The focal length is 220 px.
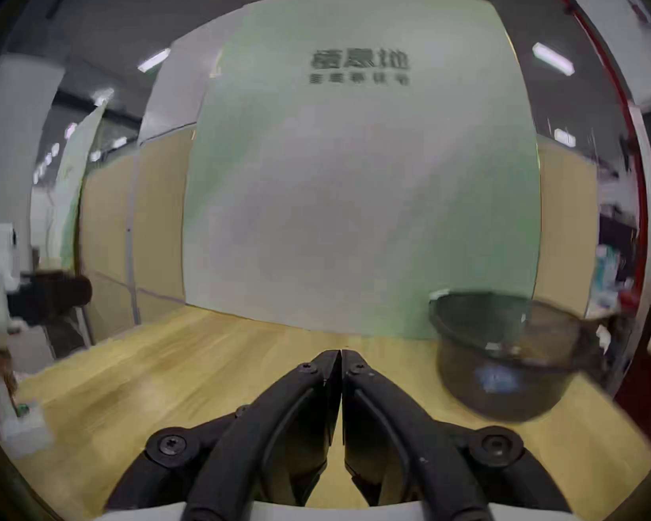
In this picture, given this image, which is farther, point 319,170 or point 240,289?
point 240,289

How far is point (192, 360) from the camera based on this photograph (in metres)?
0.41

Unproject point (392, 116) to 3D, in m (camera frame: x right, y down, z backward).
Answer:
(0.178, -0.389, -0.507)

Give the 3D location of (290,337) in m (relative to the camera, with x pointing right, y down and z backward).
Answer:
(-0.092, 0.200, -0.562)

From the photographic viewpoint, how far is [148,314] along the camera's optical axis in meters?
0.78

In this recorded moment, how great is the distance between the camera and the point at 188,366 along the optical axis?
1.254ft

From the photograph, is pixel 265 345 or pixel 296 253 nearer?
pixel 265 345

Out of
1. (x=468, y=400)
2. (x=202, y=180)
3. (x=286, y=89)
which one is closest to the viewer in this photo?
(x=468, y=400)

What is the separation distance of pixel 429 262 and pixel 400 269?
76mm

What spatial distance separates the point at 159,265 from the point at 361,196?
30.70 inches

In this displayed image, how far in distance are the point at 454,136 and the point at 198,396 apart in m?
0.82

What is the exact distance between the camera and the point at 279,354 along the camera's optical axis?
1.555 ft

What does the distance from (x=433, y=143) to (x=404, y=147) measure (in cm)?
8.5

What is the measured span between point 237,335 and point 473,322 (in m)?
0.61

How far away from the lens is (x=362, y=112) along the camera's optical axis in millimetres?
522

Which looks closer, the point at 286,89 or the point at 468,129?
the point at 468,129

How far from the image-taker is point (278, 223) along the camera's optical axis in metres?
0.60

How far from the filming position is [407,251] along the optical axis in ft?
1.77

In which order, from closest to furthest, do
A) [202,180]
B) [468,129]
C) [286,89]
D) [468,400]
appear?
[468,400], [468,129], [286,89], [202,180]

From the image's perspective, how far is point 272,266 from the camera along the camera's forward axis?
617 mm

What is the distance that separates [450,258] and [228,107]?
827 mm

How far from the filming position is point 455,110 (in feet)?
1.53

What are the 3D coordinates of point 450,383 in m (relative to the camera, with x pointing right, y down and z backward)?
(0.224, 0.226, -0.327)
